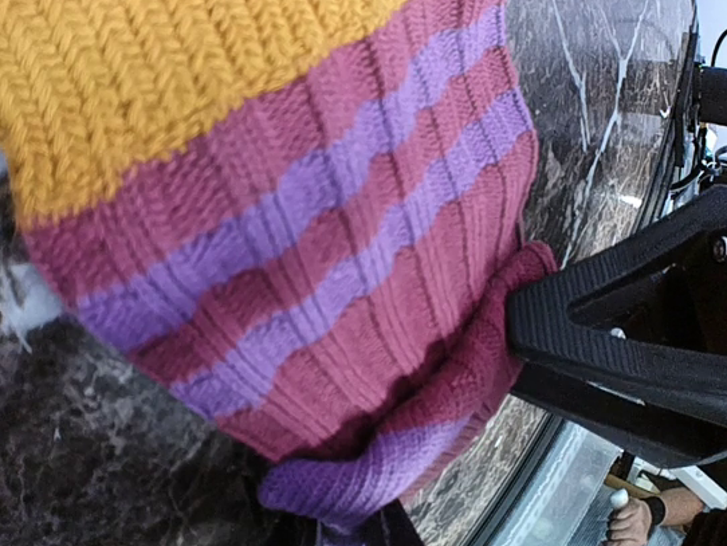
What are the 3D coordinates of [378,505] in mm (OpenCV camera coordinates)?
(3, 43, 77)

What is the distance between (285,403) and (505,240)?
6.8cm

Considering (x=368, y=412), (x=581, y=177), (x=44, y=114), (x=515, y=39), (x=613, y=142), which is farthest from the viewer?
(x=613, y=142)

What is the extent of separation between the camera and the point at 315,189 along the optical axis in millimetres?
63

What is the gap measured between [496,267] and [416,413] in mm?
43

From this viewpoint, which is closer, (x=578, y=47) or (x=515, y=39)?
(x=515, y=39)

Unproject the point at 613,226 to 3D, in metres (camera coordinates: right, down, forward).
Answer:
(0.135, -0.024, 0.223)

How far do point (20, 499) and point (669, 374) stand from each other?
4.94 inches

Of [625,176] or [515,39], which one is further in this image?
[625,176]

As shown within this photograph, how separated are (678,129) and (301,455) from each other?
42.9 cm

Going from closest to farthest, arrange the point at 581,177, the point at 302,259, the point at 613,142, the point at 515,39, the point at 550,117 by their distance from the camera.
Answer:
the point at 302,259, the point at 515,39, the point at 550,117, the point at 581,177, the point at 613,142

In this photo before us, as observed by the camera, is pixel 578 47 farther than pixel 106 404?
Yes

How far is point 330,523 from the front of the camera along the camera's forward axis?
0.077m

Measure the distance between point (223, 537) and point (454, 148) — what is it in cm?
9.0

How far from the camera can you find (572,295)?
0.337 feet

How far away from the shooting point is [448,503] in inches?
6.21

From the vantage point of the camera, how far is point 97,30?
0.039 m

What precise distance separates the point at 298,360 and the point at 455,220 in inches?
1.70

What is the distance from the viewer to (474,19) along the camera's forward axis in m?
0.078

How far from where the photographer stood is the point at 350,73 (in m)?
0.061

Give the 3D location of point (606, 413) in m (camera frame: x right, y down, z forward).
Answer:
(0.068, 0.039, 0.112)

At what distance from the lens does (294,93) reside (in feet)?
0.183

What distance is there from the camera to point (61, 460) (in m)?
0.053
